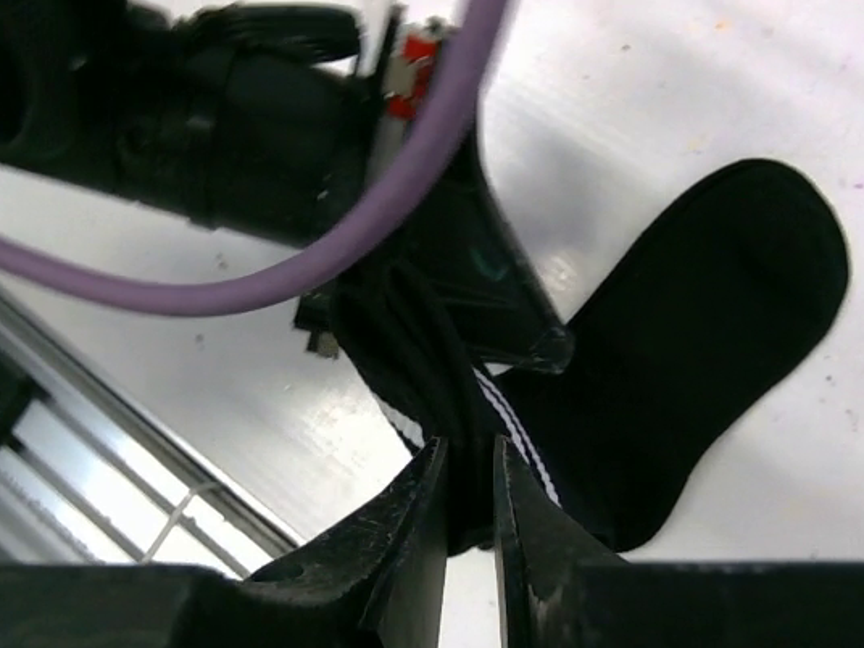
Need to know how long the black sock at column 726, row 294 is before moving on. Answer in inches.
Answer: ~6.6 inches
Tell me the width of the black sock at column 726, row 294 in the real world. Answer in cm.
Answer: ~8.4 centimeters
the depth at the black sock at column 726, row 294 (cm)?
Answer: ~28.1 centimeters
